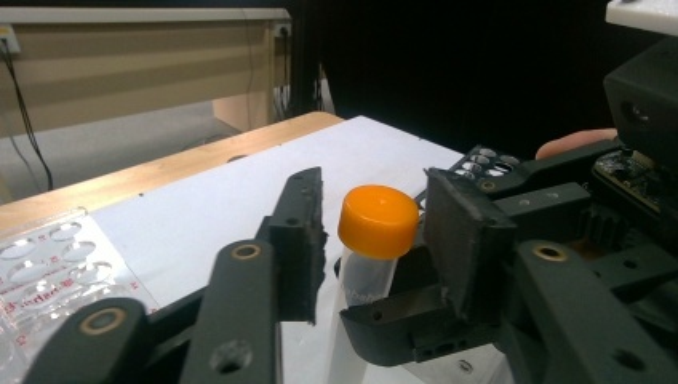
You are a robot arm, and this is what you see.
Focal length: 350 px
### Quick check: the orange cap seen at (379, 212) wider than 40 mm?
no

